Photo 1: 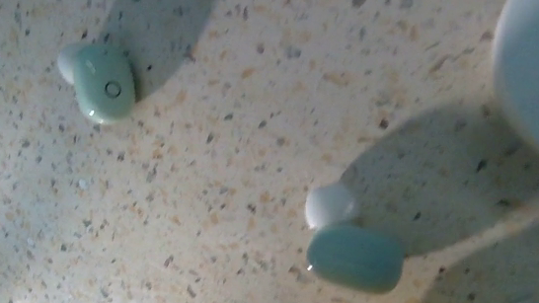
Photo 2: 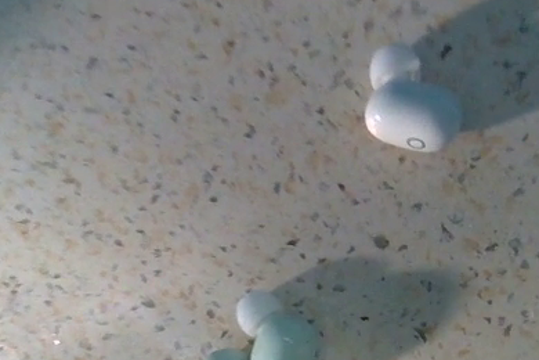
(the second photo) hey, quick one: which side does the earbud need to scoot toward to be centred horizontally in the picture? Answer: left
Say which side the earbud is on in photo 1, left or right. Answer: left
